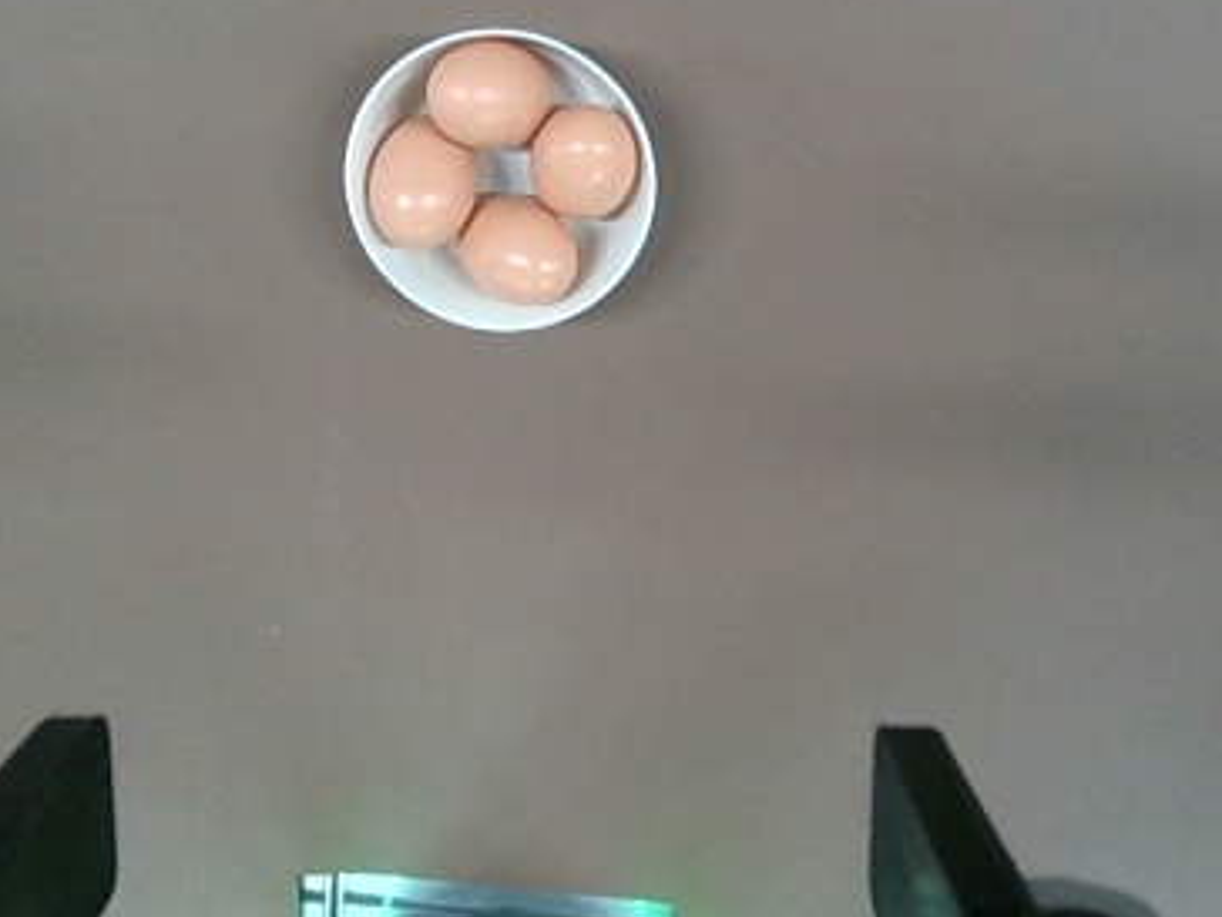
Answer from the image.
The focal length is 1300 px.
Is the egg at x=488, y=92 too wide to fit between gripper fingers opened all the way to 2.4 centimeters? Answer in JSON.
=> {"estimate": true}
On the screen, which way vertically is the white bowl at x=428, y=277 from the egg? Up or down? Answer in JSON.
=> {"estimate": "down"}
